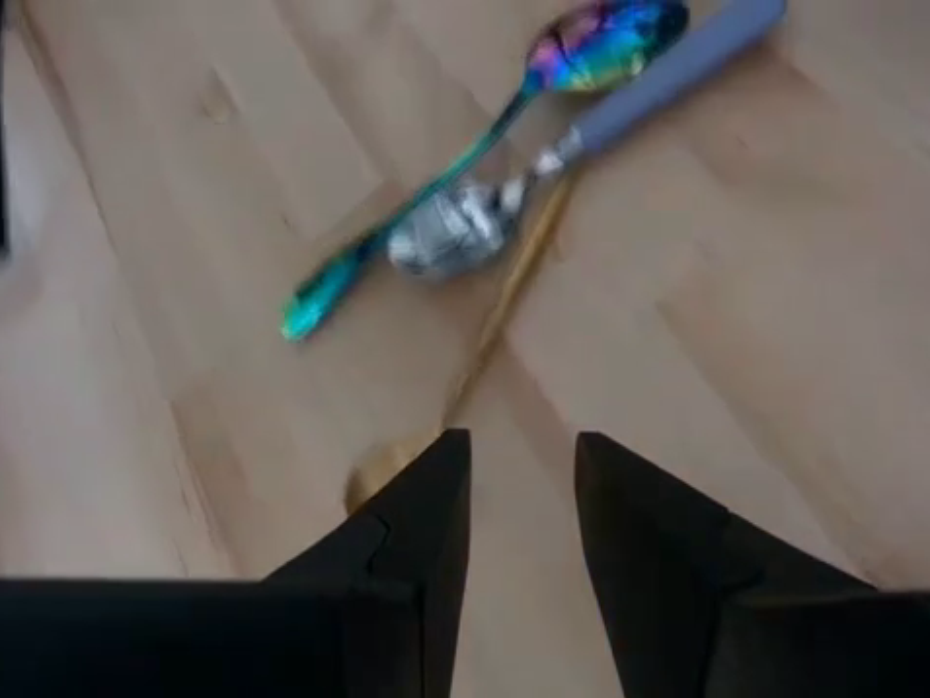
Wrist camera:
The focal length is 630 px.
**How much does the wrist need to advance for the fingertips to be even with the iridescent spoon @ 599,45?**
16.3 centimeters

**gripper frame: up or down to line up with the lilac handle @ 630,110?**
up

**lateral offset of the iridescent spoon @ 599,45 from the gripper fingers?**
right: 3.5 centimeters

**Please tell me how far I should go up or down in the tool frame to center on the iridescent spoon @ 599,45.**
up: 8.4 centimeters

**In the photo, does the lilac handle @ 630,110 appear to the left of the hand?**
no

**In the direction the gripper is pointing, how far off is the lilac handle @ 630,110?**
14.7 centimeters

